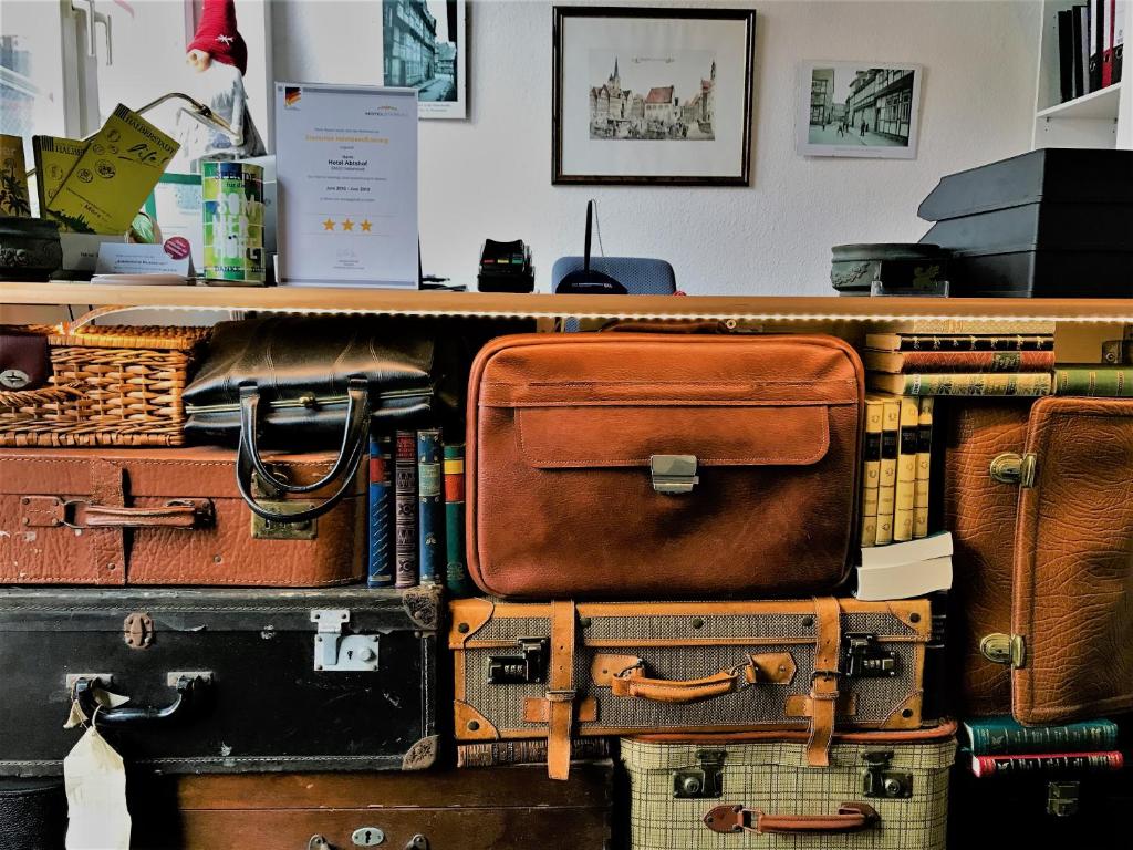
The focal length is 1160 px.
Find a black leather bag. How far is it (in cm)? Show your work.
Position in the image: (319, 391)
Opposite edges: (185, 425), (464, 358)
Apparent span = sqrt((464 - 185)^2 + (425 - 358)^2) = 287 px
Real span ≈ 35.7 cm
Depth = focal length * real span / apparent span = 1160 * 35.7 / 287 = 144.3 cm
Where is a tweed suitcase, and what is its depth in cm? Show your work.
Position in the image: (683, 669)
Opposite edges: (456, 675), (922, 662)
Apparent span = sqrt((922 - 456)^2 + (675 - 662)^2) = 466 px
Real span ≈ 57.1 cm
Depth = focal length * real span / apparent span = 1160 * 57.1 / 466 = 142.1 cm
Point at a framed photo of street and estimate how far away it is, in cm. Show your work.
Position in the image: (652, 96)
Opposite edges: (552, 99), (751, 92)
Apparent span = sqrt((751 - 552)^2 + (99 - 92)^2) = 199 px
Real span ≈ 51.7 cm
Depth = focal length * real span / apparent span = 1160 * 51.7 / 199 = 301.4 cm
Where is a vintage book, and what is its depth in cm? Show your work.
Position in the image: (958, 361)
Opposite edges: (863, 361), (1053, 361)
Apparent span = 1053 - 863 = 190 px
Real span ≈ 23.5 cm
Depth = focal length * real span / apparent span = 1160 * 23.5 / 190 = 143.5 cm
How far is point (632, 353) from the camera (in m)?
1.396
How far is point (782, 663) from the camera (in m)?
1.425
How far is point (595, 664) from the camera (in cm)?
141.5
